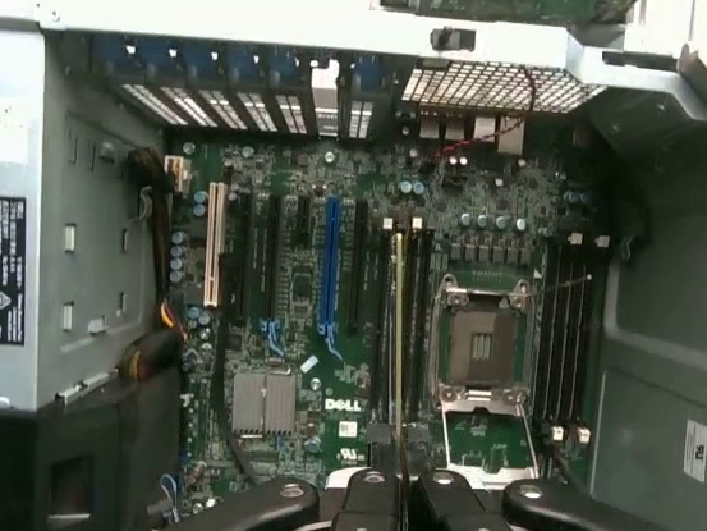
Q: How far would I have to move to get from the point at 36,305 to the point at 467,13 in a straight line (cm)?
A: Approx. 31.3 centimeters.
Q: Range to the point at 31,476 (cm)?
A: Approx. 22.2 centimeters.
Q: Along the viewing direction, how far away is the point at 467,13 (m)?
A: Approx. 0.344 meters.
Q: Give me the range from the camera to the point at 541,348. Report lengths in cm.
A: Approx. 37.4 centimeters.
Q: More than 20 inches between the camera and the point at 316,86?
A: No.
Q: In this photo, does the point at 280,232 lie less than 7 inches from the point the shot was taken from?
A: No.
